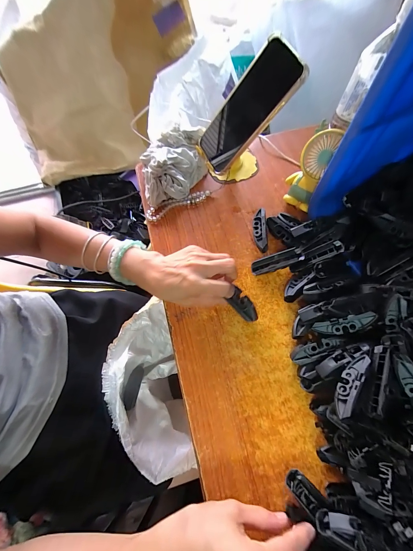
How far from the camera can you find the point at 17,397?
28.7cm

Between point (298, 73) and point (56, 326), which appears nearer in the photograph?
point (298, 73)

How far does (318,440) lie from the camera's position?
270 millimetres

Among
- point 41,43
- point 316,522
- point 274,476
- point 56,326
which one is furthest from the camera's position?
point 41,43

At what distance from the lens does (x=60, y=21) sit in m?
0.712

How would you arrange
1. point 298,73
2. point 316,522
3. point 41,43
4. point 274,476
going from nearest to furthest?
point 316,522
point 274,476
point 298,73
point 41,43

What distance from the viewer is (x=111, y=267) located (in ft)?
1.047

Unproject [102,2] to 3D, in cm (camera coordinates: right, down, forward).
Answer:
(-31.0, -80.2, 72.4)

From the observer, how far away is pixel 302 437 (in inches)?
10.68

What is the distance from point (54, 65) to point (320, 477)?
1169mm

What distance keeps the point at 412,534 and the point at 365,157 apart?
367 mm

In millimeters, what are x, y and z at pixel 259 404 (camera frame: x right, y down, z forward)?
(63, 158, 285)

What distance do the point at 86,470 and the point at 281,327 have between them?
361 mm

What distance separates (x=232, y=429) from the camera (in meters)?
0.274

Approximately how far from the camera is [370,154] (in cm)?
29.9

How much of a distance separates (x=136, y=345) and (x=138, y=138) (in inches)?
28.17

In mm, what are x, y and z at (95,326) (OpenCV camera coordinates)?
(-193, 90, 405)

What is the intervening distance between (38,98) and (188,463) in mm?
1101

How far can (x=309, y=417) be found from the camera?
28.0 cm

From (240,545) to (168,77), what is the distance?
0.869 m

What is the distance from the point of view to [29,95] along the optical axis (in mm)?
796

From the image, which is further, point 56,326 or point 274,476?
point 56,326
